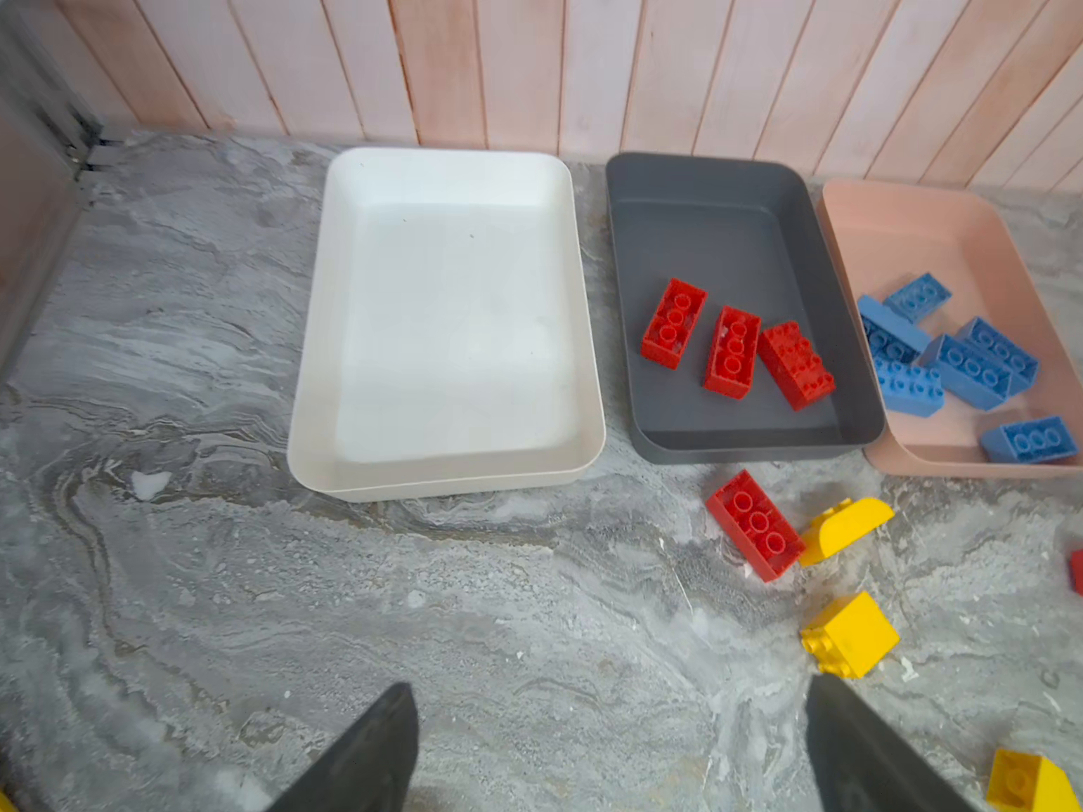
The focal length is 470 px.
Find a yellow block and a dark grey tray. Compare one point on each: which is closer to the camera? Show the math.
Yellow block: pixel (1031, 794), depth ~ 26.4 cm
Dark grey tray: pixel (712, 223), depth ~ 45.1 cm
Compare the depths: 26.4 < 45.1
Closer: yellow block
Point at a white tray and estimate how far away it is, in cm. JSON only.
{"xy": [445, 399], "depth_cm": 34.0}
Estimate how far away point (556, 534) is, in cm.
31.5
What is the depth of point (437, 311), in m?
0.37
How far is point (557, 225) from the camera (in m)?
0.41
